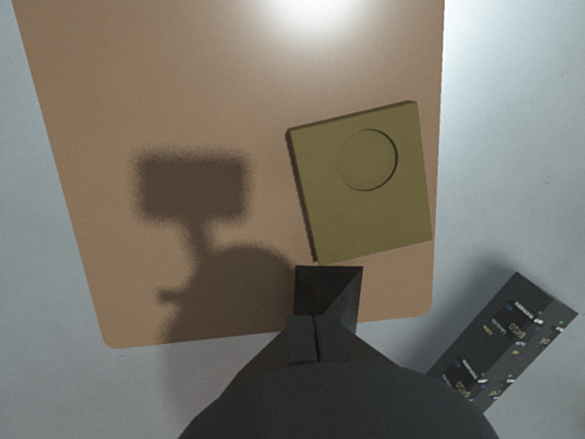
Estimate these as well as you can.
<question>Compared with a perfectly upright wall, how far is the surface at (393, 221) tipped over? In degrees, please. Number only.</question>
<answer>90</answer>
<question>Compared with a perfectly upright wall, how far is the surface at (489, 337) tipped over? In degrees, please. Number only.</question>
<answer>0</answer>
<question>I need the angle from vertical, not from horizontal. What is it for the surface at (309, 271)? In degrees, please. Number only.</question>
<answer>0</answer>
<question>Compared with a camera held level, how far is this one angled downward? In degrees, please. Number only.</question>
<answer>70</answer>
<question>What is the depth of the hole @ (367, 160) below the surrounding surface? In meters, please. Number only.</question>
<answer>0.004</answer>
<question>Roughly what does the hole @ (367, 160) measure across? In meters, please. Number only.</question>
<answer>0.035</answer>
